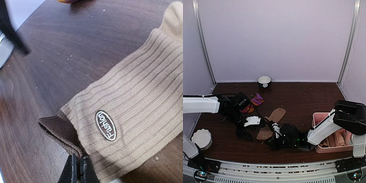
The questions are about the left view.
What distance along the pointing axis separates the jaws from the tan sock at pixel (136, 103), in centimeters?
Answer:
2
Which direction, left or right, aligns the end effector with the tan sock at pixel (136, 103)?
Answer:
right
